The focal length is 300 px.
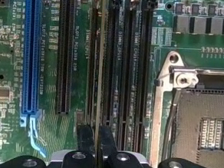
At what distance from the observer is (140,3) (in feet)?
0.59

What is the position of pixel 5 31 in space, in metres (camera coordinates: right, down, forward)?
(-0.065, -0.032, 0.176)

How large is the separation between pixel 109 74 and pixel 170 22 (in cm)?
4.9

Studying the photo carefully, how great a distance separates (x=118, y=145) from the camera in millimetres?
196

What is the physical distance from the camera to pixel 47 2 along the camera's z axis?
0.18m

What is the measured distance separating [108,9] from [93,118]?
6.8cm

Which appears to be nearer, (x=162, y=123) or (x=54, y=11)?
(x=54, y=11)

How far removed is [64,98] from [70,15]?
0.05 metres

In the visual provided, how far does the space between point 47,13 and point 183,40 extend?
0.280ft

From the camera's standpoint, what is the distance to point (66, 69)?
0.590 ft

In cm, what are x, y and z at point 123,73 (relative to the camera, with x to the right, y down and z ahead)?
(0.6, -0.6, 18.9)

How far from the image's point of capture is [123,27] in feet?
0.60

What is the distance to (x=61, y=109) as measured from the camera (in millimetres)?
183

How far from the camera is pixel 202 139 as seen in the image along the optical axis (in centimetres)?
20.5

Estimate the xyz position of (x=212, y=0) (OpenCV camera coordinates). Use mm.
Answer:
(61, -51, 190)

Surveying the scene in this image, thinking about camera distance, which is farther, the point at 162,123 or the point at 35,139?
the point at 162,123

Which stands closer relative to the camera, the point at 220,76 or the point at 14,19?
the point at 14,19

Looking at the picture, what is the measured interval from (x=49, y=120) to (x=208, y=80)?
0.335 ft

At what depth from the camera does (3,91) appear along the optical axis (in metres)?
0.18

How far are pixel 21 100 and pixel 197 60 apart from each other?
113mm

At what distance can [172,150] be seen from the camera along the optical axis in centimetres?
20.3
